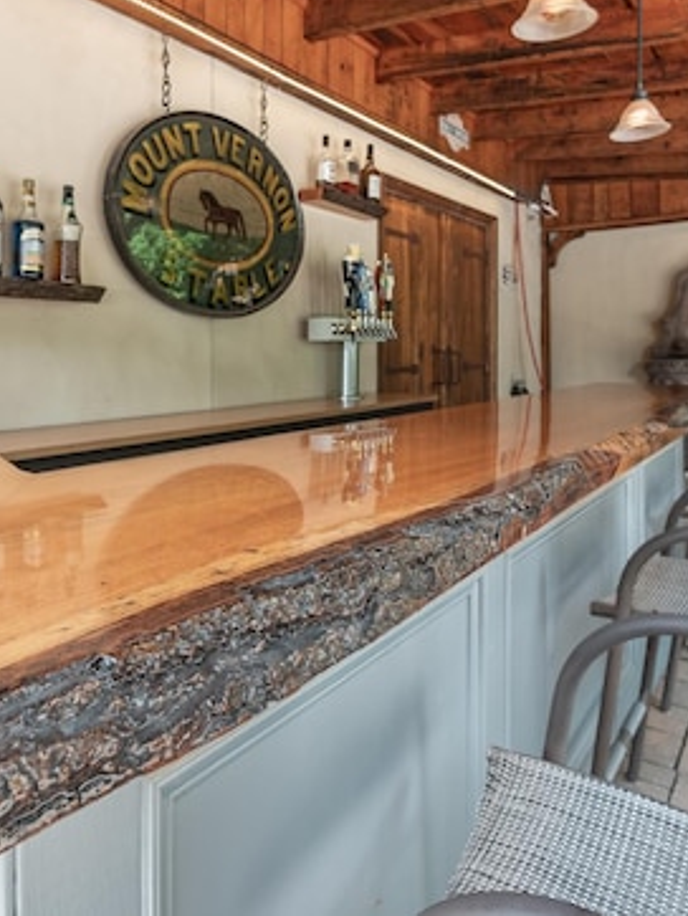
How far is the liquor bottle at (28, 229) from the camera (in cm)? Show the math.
Endpoints: (29, 178), (29, 280)
Real span ≈ 27.6 cm
Apparent span = 280 - 178 = 102 px
Focal length ≈ 760 px
Distance from the camera = focal length · real span / apparent span = 760 · 27.6 / 102 = 205.6 cm
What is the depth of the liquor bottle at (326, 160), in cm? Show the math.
Endpoints: (324, 134), (328, 186)
Real span ≈ 23.0 cm
Apparent span = √((328 - 324)² + (186 - 134)²) = 52 px
Distance from the camera = focal length · real span / apparent span = 760 · 23.0 / 52 = 336.2 cm
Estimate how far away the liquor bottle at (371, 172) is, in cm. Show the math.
Endpoints: (370, 143), (372, 201)
Real span ≈ 27.3 cm
Apparent span = √((372 - 370)² + (201 - 143)²) = 58 px
Distance from the camera = focal length · real span / apparent span = 760 · 27.3 / 58 = 357.7 cm
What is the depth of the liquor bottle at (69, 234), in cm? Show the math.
Endpoints: (70, 184), (68, 284)
Real span ≈ 28.9 cm
Apparent span = √((70 - 68)² + (284 - 184)²) = 100 px
Distance from the camera = focal length · real span / apparent span = 760 · 28.9 / 100 = 219.6 cm
